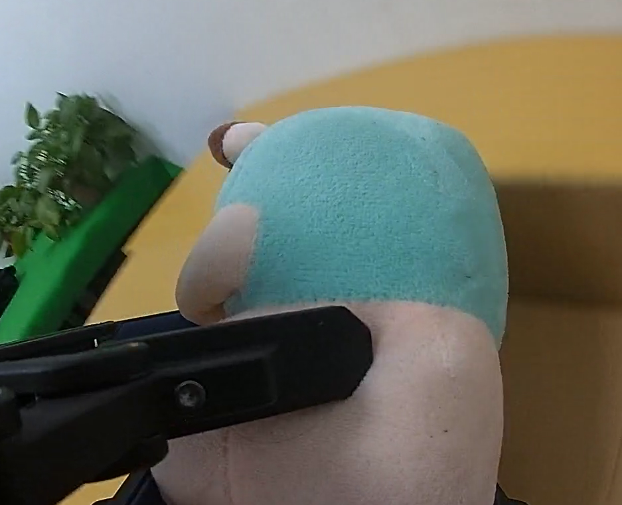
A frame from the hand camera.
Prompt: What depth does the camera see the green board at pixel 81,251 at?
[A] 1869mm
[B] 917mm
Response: B

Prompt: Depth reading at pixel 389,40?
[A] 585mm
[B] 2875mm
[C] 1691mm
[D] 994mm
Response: A

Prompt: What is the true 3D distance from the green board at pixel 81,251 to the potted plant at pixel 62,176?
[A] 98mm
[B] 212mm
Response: B

